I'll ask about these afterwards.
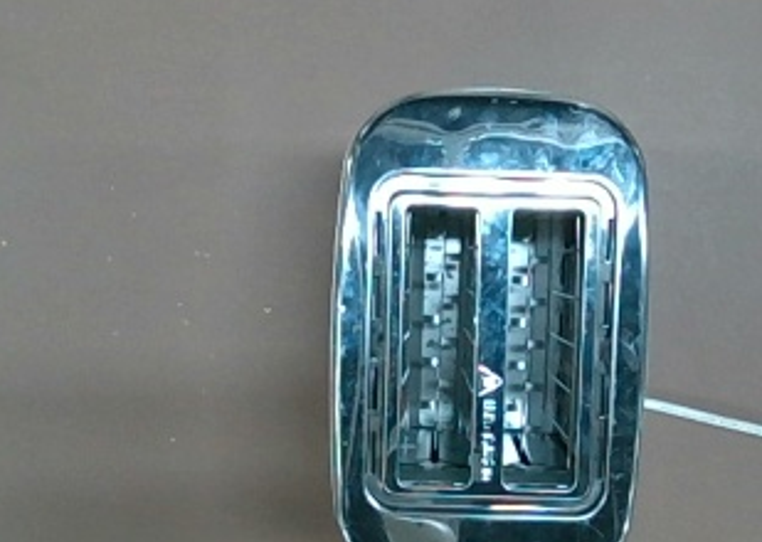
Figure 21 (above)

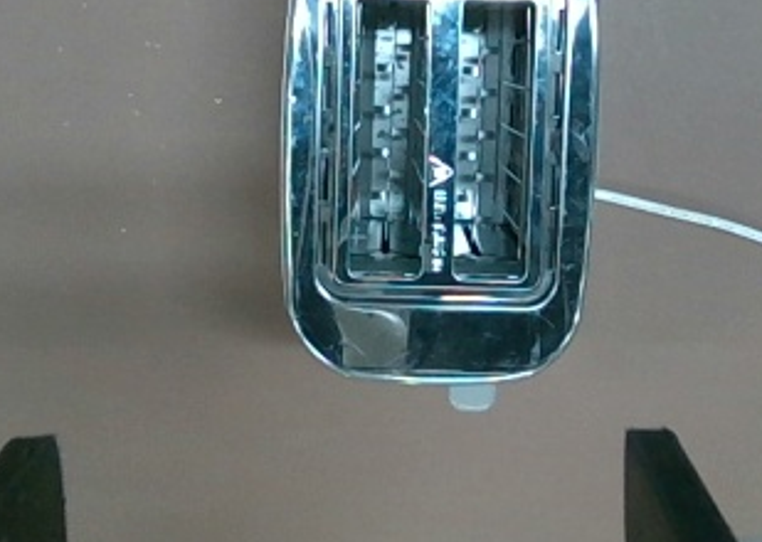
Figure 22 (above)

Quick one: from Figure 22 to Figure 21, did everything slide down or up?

Down.

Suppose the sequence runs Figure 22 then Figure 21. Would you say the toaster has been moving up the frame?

No.

